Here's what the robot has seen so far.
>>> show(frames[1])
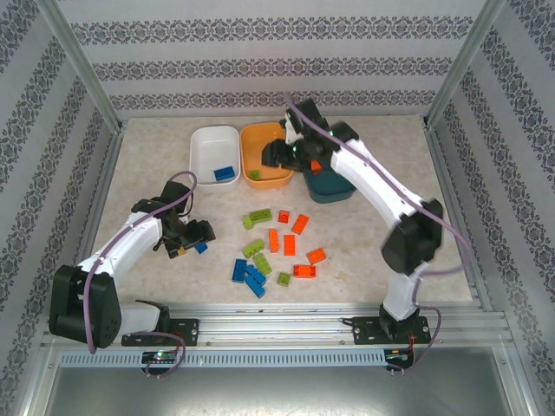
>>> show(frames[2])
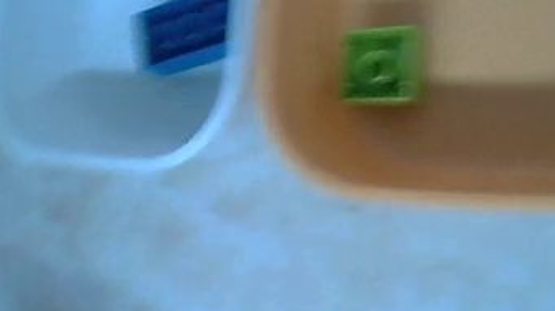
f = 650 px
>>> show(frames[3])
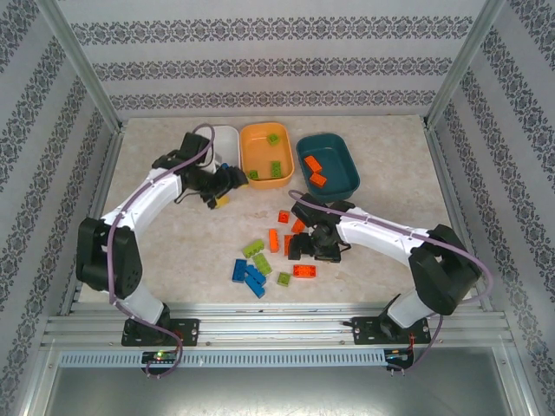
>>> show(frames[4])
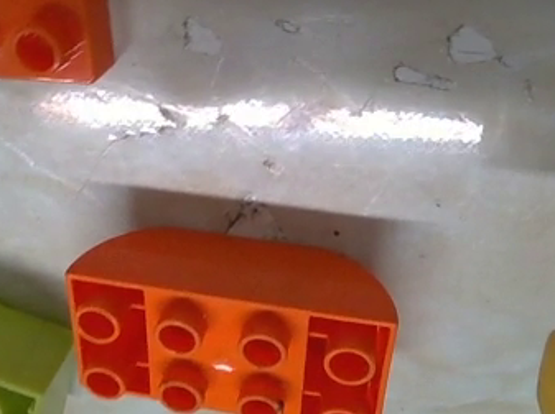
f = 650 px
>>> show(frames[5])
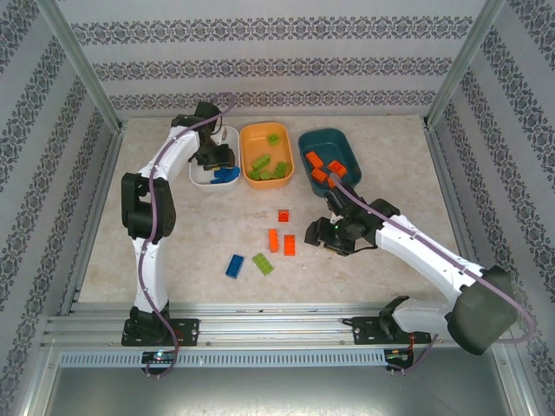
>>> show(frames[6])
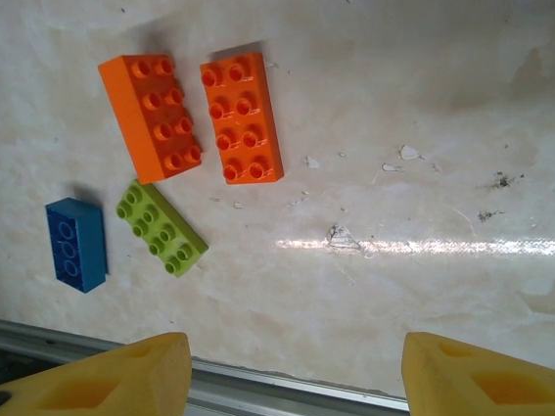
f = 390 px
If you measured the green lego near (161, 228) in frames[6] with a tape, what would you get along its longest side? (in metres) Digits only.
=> 0.062
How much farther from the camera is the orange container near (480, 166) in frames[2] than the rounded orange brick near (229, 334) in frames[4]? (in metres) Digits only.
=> 0.154
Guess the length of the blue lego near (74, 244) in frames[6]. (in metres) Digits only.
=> 0.069
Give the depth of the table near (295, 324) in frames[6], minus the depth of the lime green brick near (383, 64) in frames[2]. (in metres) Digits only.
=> -0.040
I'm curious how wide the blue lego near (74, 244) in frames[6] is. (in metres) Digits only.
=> 0.040
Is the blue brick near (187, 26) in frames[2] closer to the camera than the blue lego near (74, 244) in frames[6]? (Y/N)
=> N
